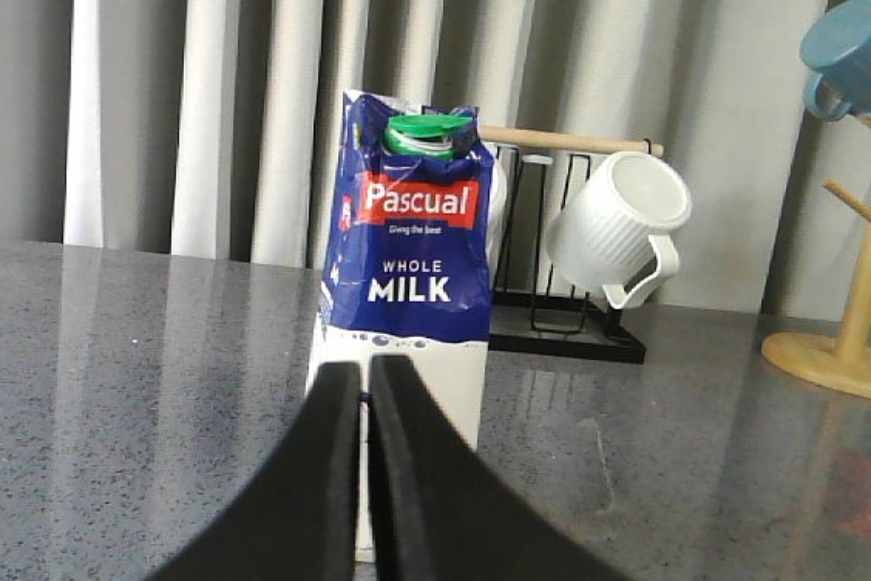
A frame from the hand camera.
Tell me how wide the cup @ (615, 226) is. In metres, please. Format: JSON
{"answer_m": 0.118}

